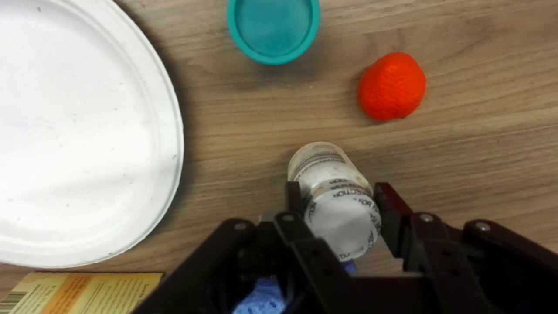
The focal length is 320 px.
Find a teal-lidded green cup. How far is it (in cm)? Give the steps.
Location: (273, 25)
Endpoints: (229, 32), (317, 32)
Apparent size = 317 - 229 = 88 px
Physical size ≈ 4.8 cm
Distance from the camera = focal length × physical size / apparent size = 320 × 4.8 / 88 = 17.5 cm
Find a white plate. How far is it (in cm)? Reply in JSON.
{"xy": [92, 138], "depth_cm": 23.9}
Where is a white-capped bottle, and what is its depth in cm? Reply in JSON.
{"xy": [341, 213], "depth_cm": 15.4}
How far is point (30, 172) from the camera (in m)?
0.243
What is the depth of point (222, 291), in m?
0.101
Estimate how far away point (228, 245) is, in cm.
10.7
